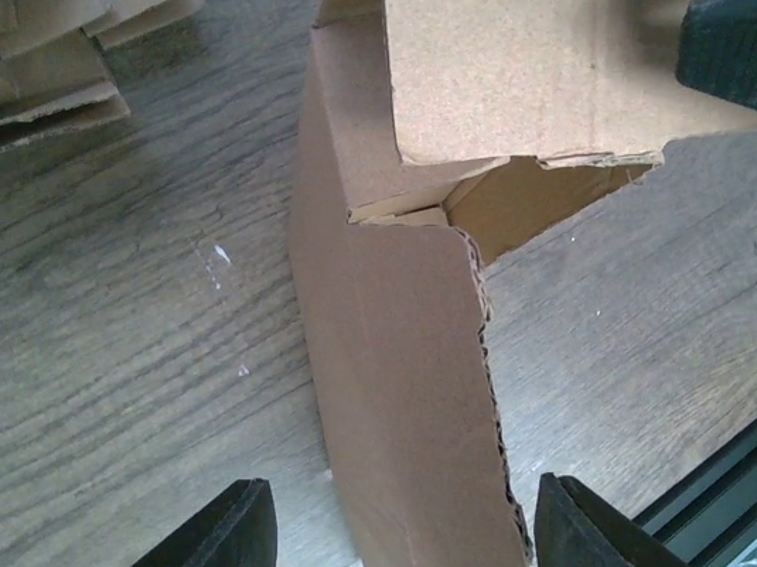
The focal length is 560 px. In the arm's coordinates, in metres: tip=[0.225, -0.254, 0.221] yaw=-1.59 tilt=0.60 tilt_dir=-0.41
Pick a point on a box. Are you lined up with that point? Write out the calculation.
Box: at (484, 98)
Spot straight below the gripper: (307, 416)
Gap right in the image ≈ 0.012 m
Gap up in the image ≈ 0.071 m
Image right, in the arm's axes = (cos(yaw), sin(yaw)) = (cos(-1.59), sin(-1.59)) = (-0.019, -1.000)
Image up, in the arm's axes = (-sin(yaw), cos(yaw)) = (1.000, -0.019)
Move = gap right × image right + gap up × image up = 0.012 × (-0.019, -1.000) + 0.071 × (1.000, -0.019) = (0.071, -0.013) m
Goal = tip + move = (0.225, -0.254) + (0.071, -0.013) = (0.296, -0.267) m
Distance to move = √(0.071² + (-0.013)²) = 0.072 m
Lined up (within 0.02 m)? 0.072 ≥ 0.02, so no
